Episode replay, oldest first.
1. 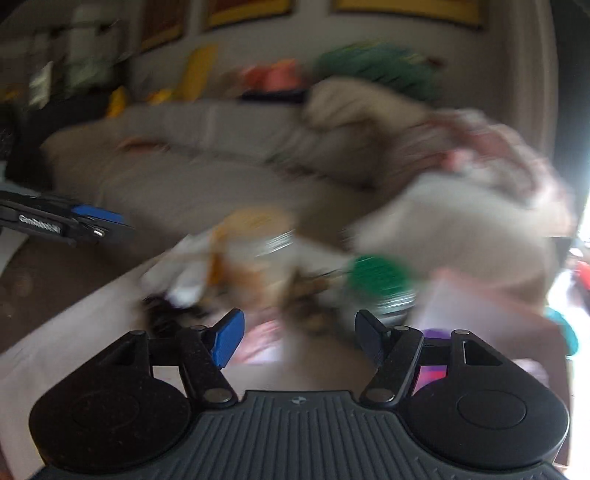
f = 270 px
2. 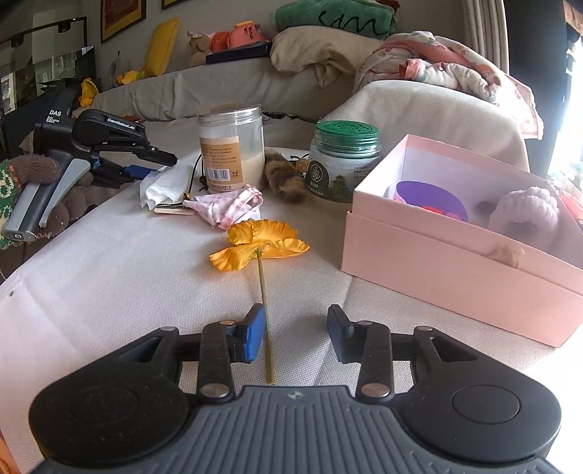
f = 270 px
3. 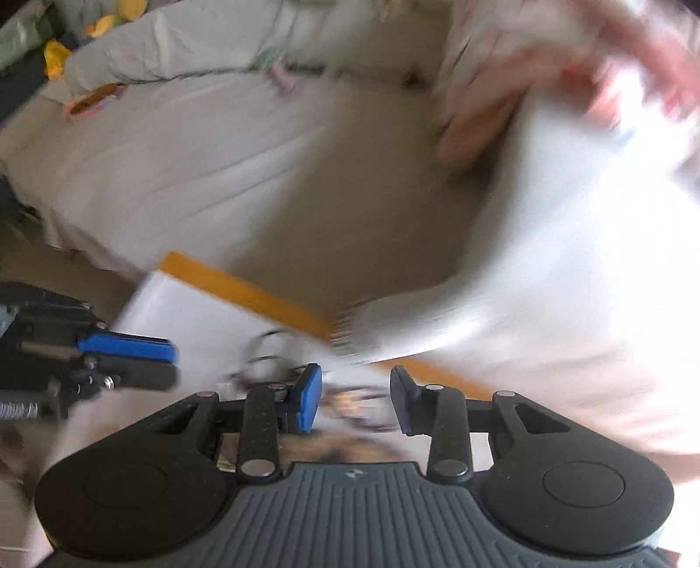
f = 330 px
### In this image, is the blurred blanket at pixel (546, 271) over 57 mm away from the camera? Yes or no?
yes

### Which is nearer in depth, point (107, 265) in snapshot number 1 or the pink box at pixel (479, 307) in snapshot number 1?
pink box at pixel (479, 307) in snapshot number 1

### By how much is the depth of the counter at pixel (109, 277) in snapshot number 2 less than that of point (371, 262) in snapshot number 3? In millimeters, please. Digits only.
170

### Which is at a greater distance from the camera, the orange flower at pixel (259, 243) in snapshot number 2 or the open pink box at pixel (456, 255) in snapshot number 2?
orange flower

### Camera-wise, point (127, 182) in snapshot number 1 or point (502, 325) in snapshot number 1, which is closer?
point (502, 325) in snapshot number 1

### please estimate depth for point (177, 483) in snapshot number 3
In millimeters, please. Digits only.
47

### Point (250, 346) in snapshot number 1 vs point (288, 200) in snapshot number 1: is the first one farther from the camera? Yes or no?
no

